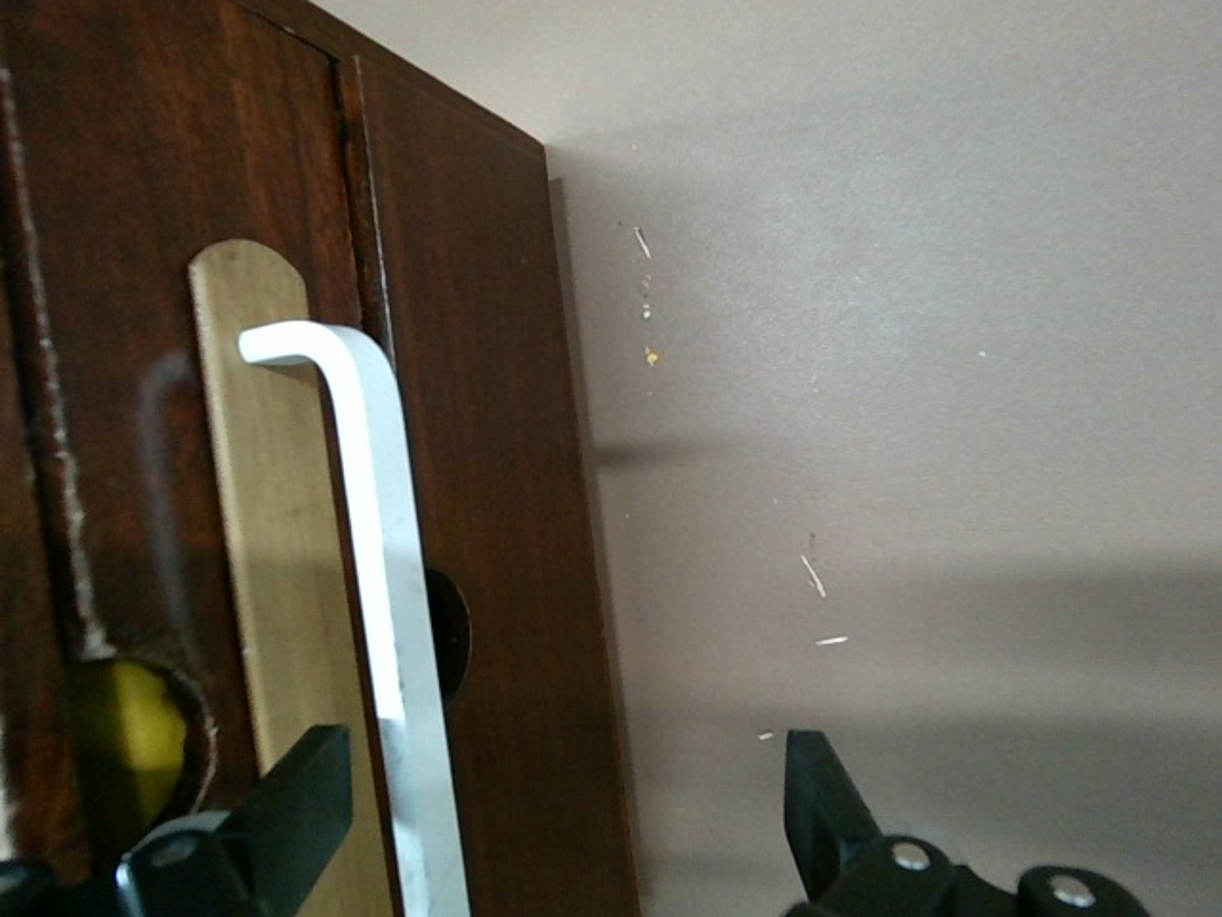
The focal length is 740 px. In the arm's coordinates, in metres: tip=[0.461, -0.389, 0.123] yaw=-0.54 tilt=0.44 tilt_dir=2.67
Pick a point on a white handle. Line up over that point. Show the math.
White handle: pixel (390, 574)
Where the gripper would land: (735, 591)
Gap right in the picture ≈ -0.027 m
Gap up in the picture ≈ 0.043 m
Picture right, in the arm's axes = (cos(yaw), sin(yaw)) = (cos(-0.54), sin(-0.54)) = (0.858, -0.514)
Picture up, in the arm's axes = (-sin(yaw), cos(yaw)) = (0.514, 0.858)
Move = gap right * picture right + gap up * picture up = -0.027 * (0.858, -0.514) + 0.043 * (0.514, 0.858) = (-0.001, 0.051) m
Goal = tip + move = (0.461, -0.389) + (-0.001, 0.051) = (0.460, -0.338) m
Distance to move = sqrt((-0.001)^2 + 0.051^2) = 0.051 m
Lined up before the move (within 0.02 m)? 0.051 >= 0.02, so no
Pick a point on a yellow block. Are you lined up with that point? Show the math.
Yellow block: pixel (126, 734)
Where the gripper would land: (735, 591)
Gap right in the picture ≈ -0.058 m
Gap up in the picture ≈ 0.019 m, after correcting for the viewing angle (in raw pixels, the point is below the landing spot)
Picture right, in the arm's axes = (cos(yaw), sin(yaw)) = (cos(-0.54), sin(-0.54)) = (0.858, -0.514)
Picture up, in the arm's axes = (-sin(yaw), cos(yaw)) = (0.514, 0.858)
Move = gap right * picture right + gap up * picture up = -0.058 * (0.858, -0.514) + 0.019 * (0.514, 0.858) = (-0.040, 0.046) m
Goal = tip + move = (0.461, -0.389) + (-0.040, 0.046) = (0.421, -0.343) m
Distance to move = sqrt((-0.040)^2 + 0.046^2) = 0.061 m
Lined up (within 0.02 m)? 0.061 >= 0.02, so no
